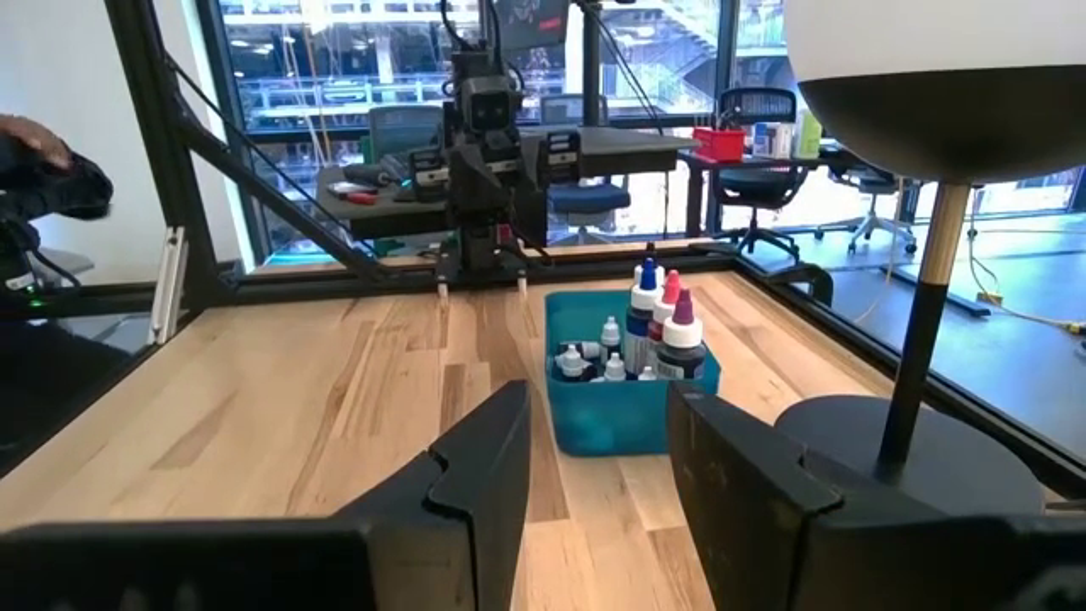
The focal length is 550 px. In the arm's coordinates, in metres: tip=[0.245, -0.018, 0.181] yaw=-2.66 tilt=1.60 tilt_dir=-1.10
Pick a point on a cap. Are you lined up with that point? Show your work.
Cap: pixel (684, 331)
Spot straight below the gripper: below the picture
Offset right in the picture ~ 0.076 m
Offset up in the picture ~ 0.258 m
Picture right, in the arm's axes = (cos(yaw), sin(yaw)) = (cos(-2.66), sin(-2.66)) = (-0.886, -0.463)
Picture up, in the arm's axes = (-sin(yaw), cos(yaw)) = (0.463, -0.886)
Move = offset right * picture right + offset up * picture up = 0.076 * (-0.886, -0.463) + 0.258 * (0.463, -0.886) = (0.052, -0.264) m
Goal = tip + move = (0.245, -0.018) + (0.052, -0.264) = (0.297, -0.282) m
Distance to move = sqrt(0.052**2 + (-0.264)**2) = 0.269 m
Lined up (within 0.02 m)? 0.269 >= 0.02, so no
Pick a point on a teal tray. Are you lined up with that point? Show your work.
Teal tray: pixel (608, 421)
Spot straight below the gripper: below the picture
Offset right in the picture ~ 0.021 m
Offset up in the picture ~ 0.244 m
Picture right, in the arm's axes = (cos(yaw), sin(yaw)) = (cos(-2.66), sin(-2.66)) = (-0.886, -0.463)
Picture up, in the arm's axes = (-sin(yaw), cos(yaw)) = (0.463, -0.886)
Move = offset right * picture right + offset up * picture up = 0.021 * (-0.886, -0.463) + 0.244 * (0.463, -0.886) = (0.094, -0.226) m
Goal = tip + move = (0.245, -0.018) + (0.094, -0.226) = (0.339, -0.244) m
Distance to move = sqrt(0.094**2 + (-0.226)**2) = 0.245 m
Lined up (within 0.02 m)? 0.245 >= 0.02, so no
